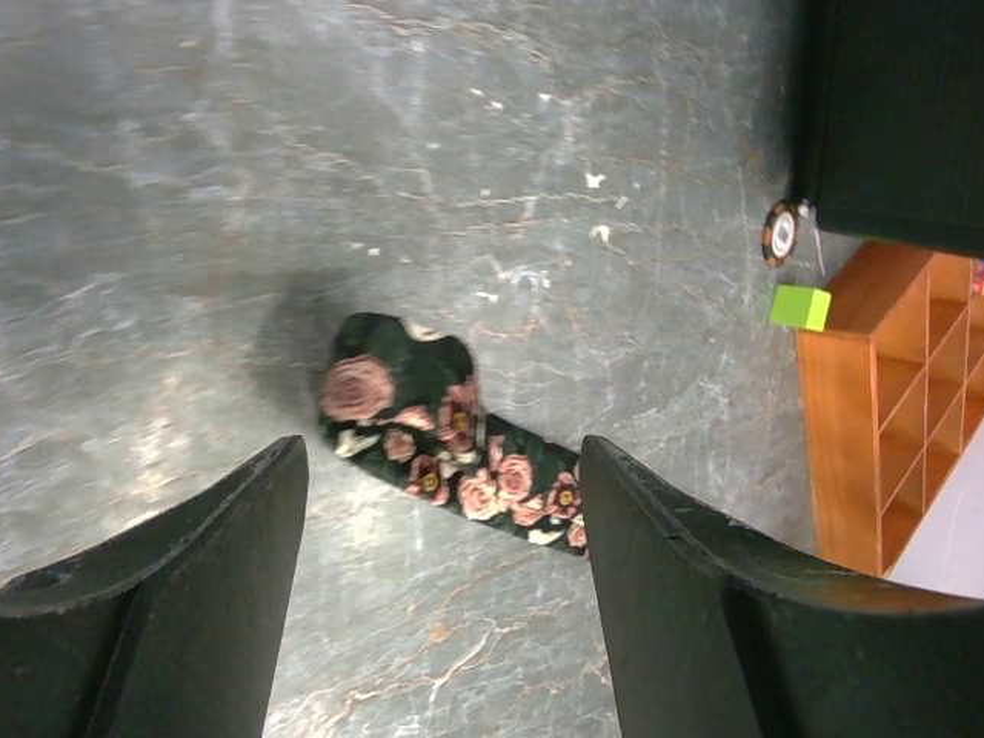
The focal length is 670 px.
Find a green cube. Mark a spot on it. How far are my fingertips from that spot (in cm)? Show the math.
Where the fingertips would meet: at (443, 454), depth ≈ 14.9 cm
Green cube: at (801, 306), depth ≈ 41.2 cm
Ahead = object depth - fingertip depth = 41.2 - 14.9 = 26.3 cm
Right of the fingertips ≈ 22.0 cm
Down from the fingertips ≈ -5.9 cm
Total distance = √(ahead² + right² + down²) = √(26.3² + 22.0² + (-5.9)²) = 34.8 cm
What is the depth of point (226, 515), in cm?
9.8
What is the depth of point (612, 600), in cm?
12.0
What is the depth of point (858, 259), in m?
0.48
